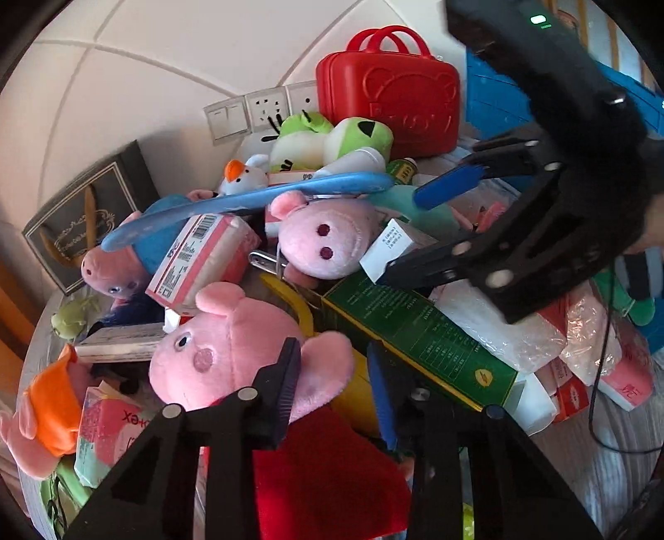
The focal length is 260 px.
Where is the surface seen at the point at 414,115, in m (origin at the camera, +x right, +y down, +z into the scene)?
(0.153, -0.307, 0.380)

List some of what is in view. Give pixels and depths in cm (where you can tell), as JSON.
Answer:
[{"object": "green frog plush", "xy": [328, 137], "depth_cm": 32.7}, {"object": "red dress", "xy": [321, 477], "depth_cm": 8.6}, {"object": "long blue shoehorn", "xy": [249, 200], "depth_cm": 21.8}, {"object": "red toy suitcase", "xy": [390, 87], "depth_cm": 33.1}, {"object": "black gift bag", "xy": [83, 208]}, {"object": "blue crate", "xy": [494, 100], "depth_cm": 28.0}]

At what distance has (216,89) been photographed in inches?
13.21

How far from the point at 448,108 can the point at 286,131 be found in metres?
0.326

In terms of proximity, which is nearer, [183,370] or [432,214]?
[183,370]

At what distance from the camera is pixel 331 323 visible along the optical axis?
19.8 centimetres

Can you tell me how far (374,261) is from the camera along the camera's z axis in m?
0.159

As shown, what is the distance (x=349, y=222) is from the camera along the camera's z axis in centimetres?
15.1

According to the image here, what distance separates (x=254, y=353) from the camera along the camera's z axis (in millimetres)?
131

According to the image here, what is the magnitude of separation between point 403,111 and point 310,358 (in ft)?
1.469

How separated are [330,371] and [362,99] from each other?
40.8cm

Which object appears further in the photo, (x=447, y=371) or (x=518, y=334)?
(x=447, y=371)

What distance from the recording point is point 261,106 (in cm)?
39.5

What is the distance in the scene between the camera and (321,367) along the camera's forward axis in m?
0.104

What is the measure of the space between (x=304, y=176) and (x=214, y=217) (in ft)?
0.376

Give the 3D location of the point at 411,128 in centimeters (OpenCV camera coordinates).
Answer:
(14.8, -28.5, 39.7)

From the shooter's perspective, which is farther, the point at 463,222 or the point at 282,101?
the point at 282,101

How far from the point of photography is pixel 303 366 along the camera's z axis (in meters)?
0.108
